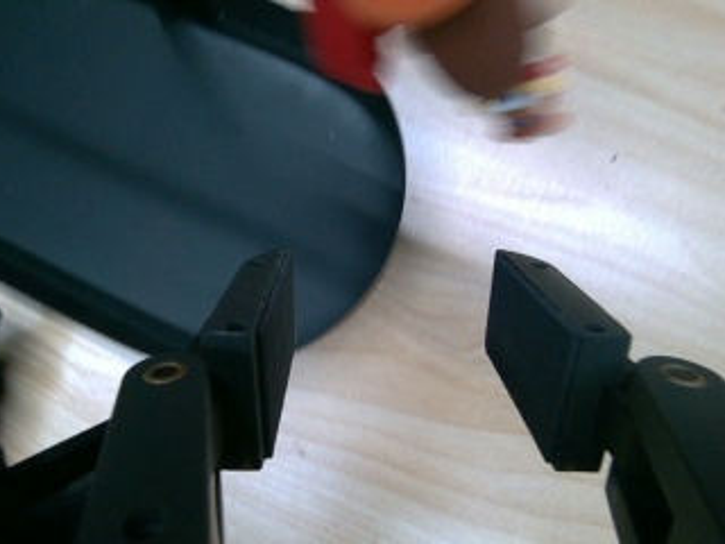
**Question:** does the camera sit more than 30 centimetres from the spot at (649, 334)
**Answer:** No

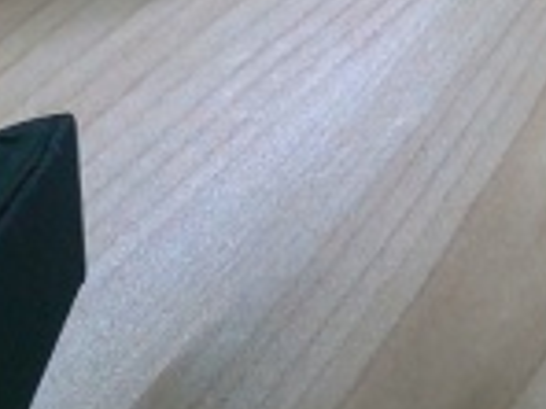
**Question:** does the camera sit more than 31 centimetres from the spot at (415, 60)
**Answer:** No

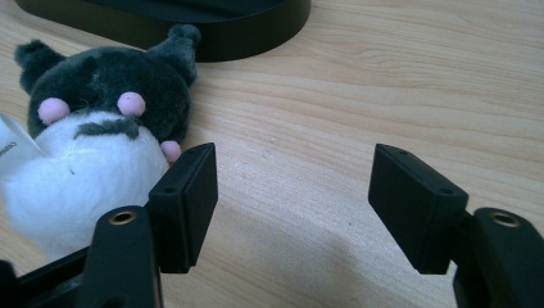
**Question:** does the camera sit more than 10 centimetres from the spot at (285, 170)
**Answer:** Yes

